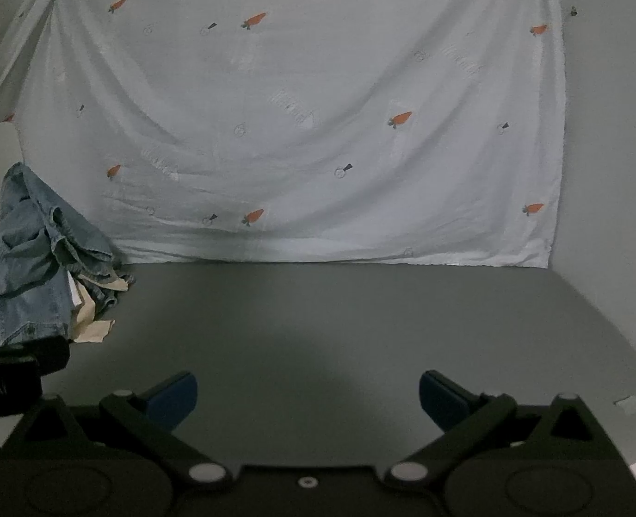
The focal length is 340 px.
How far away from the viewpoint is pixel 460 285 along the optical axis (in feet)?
2.928

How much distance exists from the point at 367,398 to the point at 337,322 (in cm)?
22.4

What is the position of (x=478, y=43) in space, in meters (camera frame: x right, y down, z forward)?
(0.455, -0.623, 0.767)

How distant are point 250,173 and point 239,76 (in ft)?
0.861

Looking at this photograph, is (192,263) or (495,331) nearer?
(495,331)

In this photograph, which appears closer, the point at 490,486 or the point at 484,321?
the point at 490,486

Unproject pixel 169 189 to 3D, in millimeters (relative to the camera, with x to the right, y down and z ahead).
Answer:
(-407, -195, 874)

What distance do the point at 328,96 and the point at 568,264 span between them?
0.906m

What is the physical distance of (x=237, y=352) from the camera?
2.063 ft

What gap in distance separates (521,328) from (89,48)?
1.397 m

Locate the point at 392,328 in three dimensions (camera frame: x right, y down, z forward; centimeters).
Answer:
(15.8, 14.7, 70.9)

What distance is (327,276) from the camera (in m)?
0.933

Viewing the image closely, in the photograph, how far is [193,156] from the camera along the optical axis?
0.844 m

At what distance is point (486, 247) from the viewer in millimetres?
991

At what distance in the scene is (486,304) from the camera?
801mm

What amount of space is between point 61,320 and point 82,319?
7.2cm

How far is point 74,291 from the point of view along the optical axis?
581 millimetres

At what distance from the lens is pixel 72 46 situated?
701mm

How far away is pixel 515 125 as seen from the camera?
863 mm

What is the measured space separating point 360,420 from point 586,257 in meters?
0.875

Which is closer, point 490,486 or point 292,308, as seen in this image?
point 490,486

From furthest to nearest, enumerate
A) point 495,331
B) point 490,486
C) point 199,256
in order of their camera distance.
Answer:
point 199,256 > point 495,331 > point 490,486

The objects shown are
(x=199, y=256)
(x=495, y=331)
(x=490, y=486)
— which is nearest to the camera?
(x=490, y=486)
